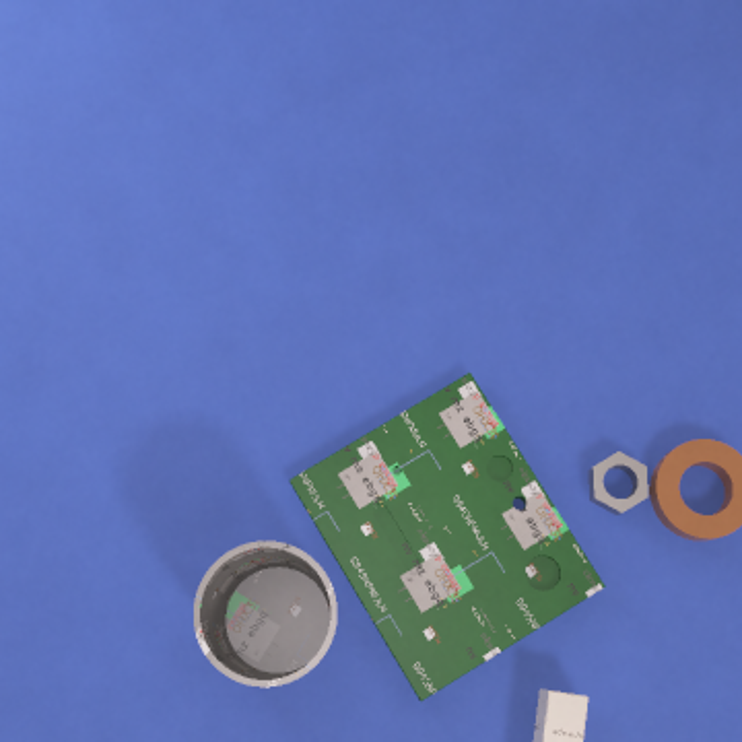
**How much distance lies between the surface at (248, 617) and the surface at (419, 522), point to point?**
approx. 0.116 m

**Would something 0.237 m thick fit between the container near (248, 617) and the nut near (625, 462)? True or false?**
false

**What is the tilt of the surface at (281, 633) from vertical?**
approx. 90°

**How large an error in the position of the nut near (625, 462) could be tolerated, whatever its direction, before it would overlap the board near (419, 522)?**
approx. 0.022 m

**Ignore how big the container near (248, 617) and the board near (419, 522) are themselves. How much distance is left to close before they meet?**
approx. 0.013 m

